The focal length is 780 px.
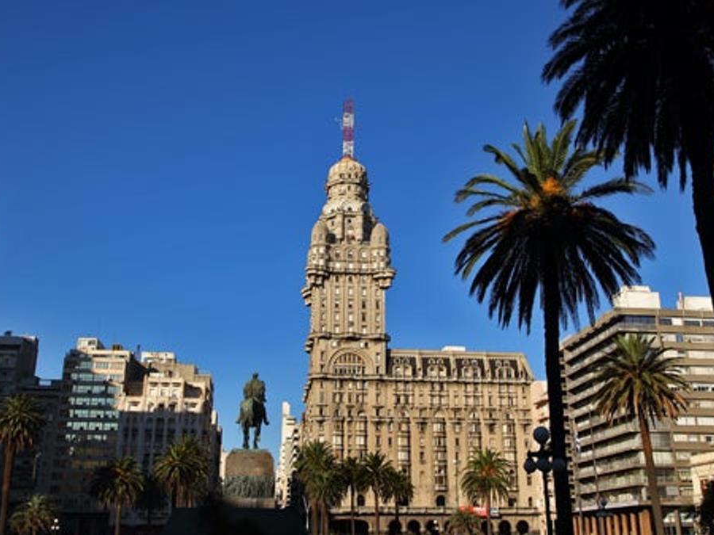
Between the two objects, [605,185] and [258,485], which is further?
[258,485]

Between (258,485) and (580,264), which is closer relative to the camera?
(580,264)

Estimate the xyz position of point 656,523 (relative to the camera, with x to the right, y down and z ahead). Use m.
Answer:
(22.18, 18.97, 57.96)

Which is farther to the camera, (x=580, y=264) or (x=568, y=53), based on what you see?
(x=580, y=264)

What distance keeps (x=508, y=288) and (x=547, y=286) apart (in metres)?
2.71

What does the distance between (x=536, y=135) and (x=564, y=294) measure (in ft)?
25.4

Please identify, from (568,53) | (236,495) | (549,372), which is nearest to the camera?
(568,53)

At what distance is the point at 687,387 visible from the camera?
234ft

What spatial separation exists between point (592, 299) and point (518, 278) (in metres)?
3.57

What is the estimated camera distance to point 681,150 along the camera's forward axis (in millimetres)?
28057

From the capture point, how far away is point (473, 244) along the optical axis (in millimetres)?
37505

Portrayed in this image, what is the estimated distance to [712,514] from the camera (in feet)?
219

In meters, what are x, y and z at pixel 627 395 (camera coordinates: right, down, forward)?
(22.38, 10.55, 64.64)

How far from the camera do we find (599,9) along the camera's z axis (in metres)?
28.3

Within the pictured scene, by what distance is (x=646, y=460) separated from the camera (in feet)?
192

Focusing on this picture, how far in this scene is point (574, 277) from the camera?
3704 cm

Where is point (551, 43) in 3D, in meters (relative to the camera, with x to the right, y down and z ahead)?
(7.40, -8.50, 29.73)

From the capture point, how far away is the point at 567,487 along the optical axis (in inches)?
1296

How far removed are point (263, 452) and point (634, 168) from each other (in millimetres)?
45021

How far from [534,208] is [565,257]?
8.85 feet

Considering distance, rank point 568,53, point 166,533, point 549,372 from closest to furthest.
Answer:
point 568,53, point 549,372, point 166,533

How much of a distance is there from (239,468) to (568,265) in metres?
36.9

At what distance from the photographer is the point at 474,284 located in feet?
126
